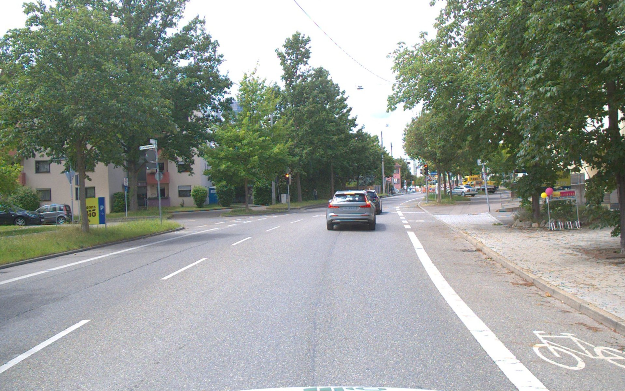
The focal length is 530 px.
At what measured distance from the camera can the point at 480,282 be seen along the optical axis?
895cm

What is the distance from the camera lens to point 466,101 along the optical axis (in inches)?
878

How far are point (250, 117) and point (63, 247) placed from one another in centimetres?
2912

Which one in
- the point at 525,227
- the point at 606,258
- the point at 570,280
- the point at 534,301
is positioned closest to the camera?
the point at 534,301

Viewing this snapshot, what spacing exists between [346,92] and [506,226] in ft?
163

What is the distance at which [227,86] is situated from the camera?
158 ft

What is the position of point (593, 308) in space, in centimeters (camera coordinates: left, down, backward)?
(-358, 143, -682)

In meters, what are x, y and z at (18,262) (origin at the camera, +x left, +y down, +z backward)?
(7.70, 1.72, -13.52)

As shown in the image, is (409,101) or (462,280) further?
(409,101)

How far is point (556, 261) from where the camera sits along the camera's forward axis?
11.1 m

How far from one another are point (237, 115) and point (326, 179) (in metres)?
32.5

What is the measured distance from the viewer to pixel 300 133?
52664 mm

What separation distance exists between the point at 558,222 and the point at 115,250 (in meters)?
14.9

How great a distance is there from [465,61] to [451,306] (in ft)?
20.2

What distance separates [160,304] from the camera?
23.6 feet

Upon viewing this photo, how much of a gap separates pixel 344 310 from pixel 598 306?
129 inches

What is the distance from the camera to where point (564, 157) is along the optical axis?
38.9 ft

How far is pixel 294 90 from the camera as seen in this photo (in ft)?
181

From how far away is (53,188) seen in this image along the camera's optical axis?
173 ft

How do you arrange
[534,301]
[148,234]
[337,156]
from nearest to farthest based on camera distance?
[534,301], [148,234], [337,156]

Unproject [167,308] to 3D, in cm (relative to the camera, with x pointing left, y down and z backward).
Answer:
(199, 146, -697)

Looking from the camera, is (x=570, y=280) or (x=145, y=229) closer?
(x=570, y=280)

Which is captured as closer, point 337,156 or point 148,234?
point 148,234
